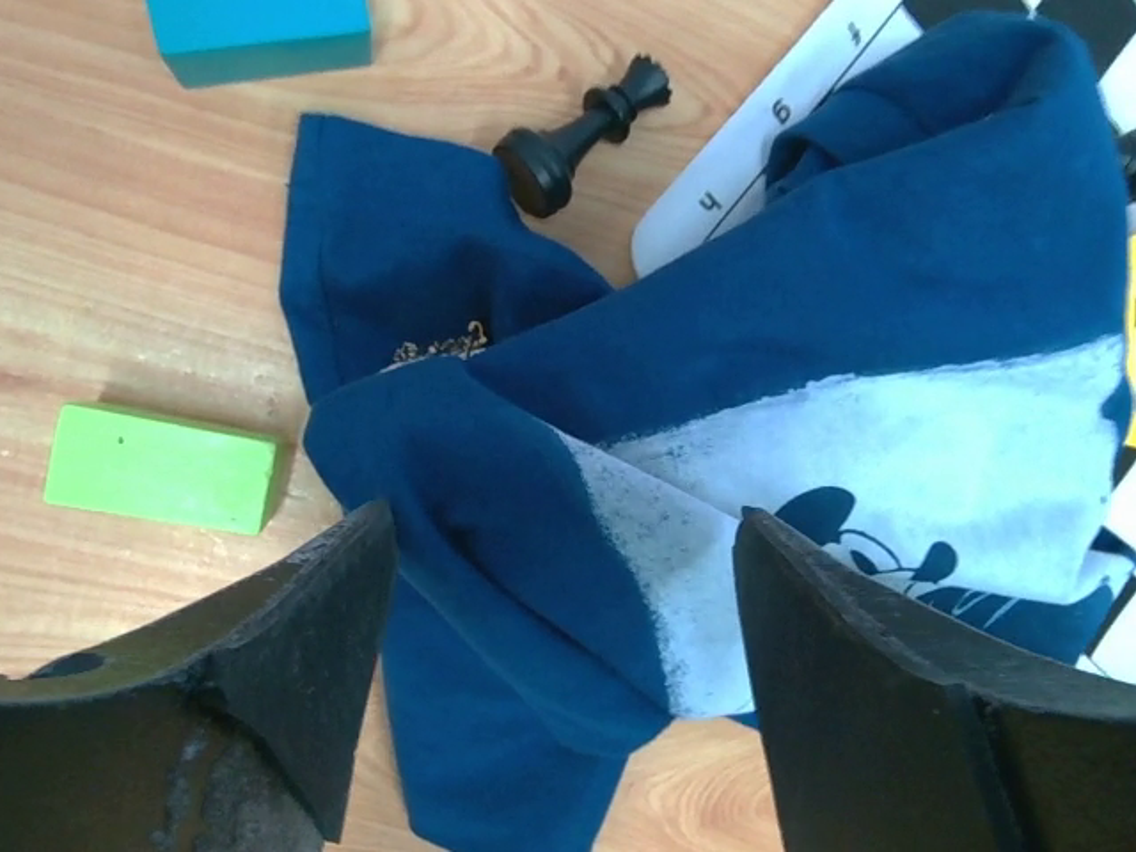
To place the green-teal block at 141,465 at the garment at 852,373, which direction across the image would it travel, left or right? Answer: right
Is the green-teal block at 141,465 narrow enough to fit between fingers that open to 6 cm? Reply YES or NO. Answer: YES
